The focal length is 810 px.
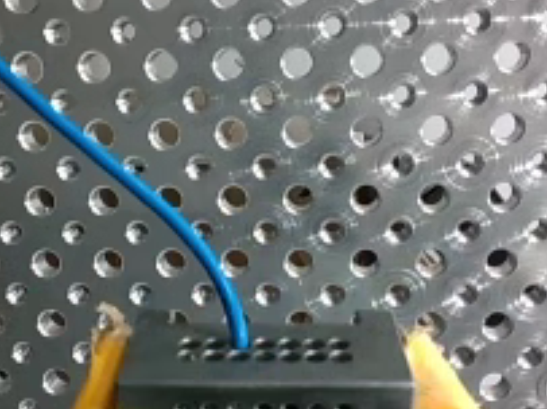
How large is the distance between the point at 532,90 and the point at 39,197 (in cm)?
15.1

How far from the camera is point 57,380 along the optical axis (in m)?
0.265

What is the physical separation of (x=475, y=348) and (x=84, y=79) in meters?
0.144

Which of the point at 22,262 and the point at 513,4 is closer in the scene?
the point at 513,4

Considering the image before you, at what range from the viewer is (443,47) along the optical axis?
0.235 metres

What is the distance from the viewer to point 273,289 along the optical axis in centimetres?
25.5

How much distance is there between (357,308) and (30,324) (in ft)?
0.343

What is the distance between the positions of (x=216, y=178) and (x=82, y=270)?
5.2 centimetres

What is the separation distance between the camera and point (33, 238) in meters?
0.252

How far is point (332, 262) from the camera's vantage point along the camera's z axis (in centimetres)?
24.9

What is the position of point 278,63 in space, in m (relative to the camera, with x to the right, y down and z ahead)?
(0.001, -0.041, 0.238)

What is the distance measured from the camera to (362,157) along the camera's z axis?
242 mm

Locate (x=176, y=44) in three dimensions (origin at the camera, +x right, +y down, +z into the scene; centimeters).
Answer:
(-2.8, -4.6, 23.8)

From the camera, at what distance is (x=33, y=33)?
9.44 inches

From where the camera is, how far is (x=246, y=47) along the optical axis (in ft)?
0.778

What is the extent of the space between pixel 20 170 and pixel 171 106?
0.051 m

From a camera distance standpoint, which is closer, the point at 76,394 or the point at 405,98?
the point at 405,98

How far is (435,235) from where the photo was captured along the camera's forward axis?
0.245 m

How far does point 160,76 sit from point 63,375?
10.4 cm

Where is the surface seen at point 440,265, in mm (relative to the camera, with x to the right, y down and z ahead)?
(51, 18, 247)
